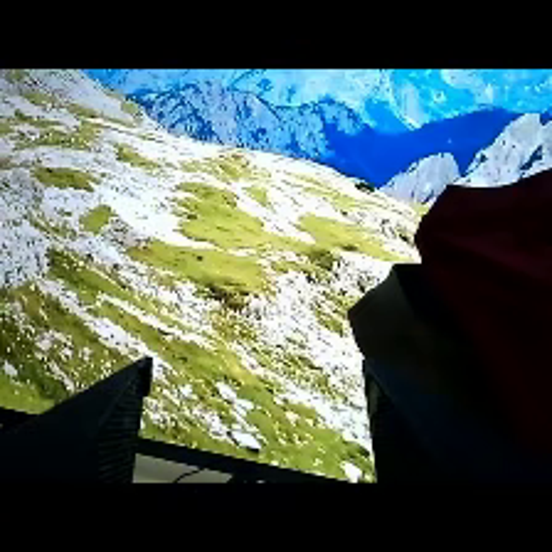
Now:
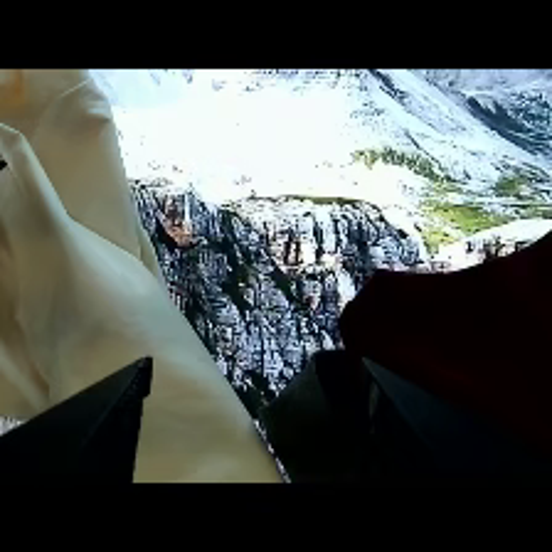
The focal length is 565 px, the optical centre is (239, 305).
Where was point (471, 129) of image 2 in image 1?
out of view
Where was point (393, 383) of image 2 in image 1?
on the gripper
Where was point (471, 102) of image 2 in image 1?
out of view
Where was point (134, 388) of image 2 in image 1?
on the gripper
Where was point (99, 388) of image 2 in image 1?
on the gripper
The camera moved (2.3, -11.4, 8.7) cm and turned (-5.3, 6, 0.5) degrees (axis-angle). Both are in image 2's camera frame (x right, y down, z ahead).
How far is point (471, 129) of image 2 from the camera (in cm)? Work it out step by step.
Same point in image 1: out of view, so can't triangulate
Depth by eye ≈ 44.6 cm
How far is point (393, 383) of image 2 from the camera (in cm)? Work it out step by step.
Same point in image 1: it moves with the camera, so can't triangulate
Depth by eye ≈ 14.4 cm
